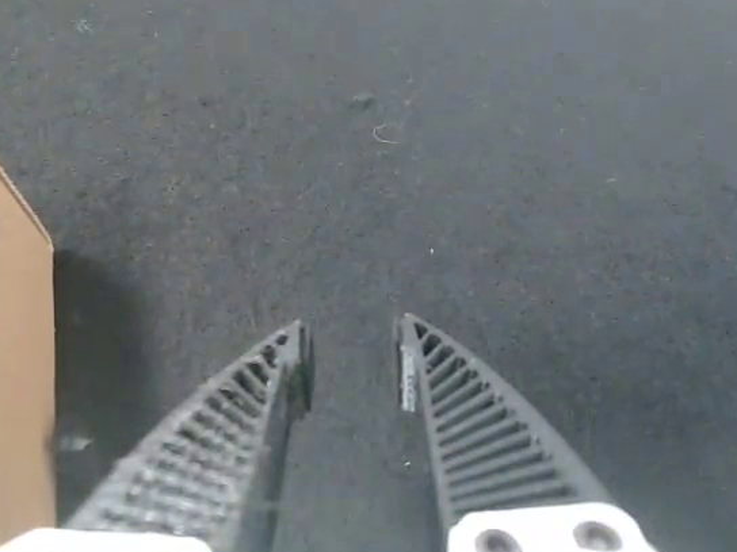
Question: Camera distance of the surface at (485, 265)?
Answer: 22.8 cm from the camera.

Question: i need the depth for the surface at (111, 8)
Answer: It's 30.4 cm away.

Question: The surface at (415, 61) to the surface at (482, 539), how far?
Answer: Just about 24.9 cm.

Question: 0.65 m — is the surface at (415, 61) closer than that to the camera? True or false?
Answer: True.

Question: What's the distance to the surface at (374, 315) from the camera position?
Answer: About 21.6 cm.

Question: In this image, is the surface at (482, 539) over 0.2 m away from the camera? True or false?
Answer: False.

